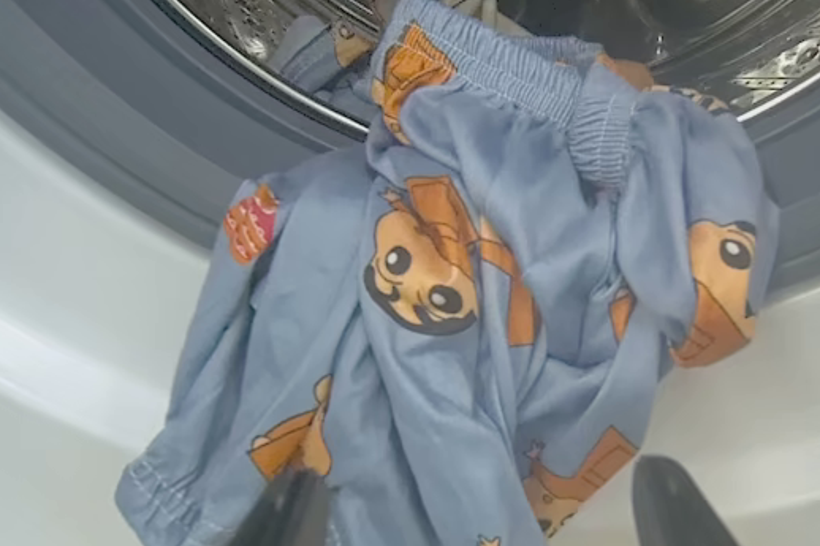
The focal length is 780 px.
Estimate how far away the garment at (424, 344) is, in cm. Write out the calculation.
Real size: about 12.2 cm
Edges: (210, 267), (646, 425)
Size in pixels = sqrt((646 - 210)^2 + (425 - 267)^2) = 464 px
Distance = focal length * real size / size in pixels = 780 * 12.2 / 464 = 20.5 cm
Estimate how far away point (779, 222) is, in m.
0.20
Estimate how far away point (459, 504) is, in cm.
19.2
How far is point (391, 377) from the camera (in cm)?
18.9
